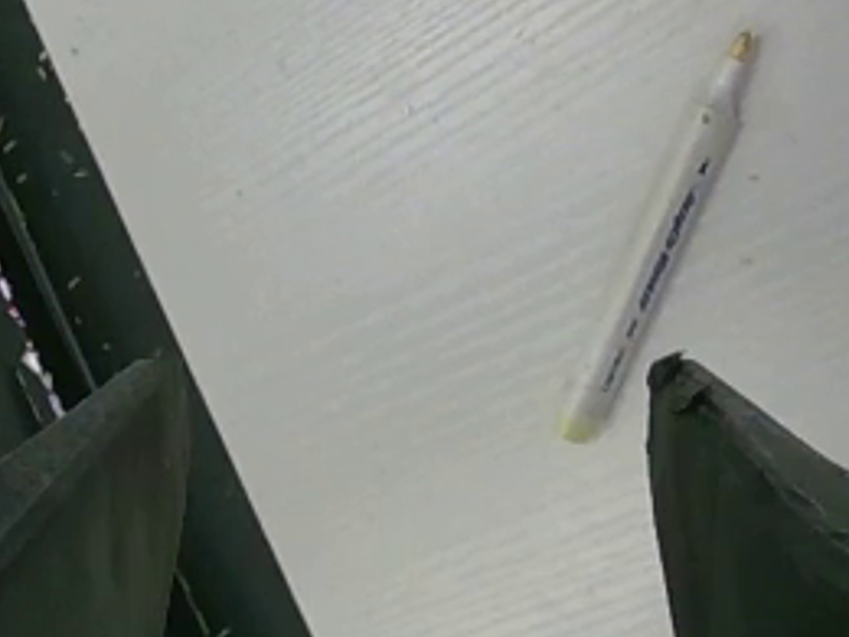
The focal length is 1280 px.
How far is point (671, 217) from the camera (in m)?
0.32
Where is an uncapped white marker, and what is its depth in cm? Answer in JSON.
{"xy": [661, 240], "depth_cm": 31.8}
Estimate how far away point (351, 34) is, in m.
0.36
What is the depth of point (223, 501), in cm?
39.1
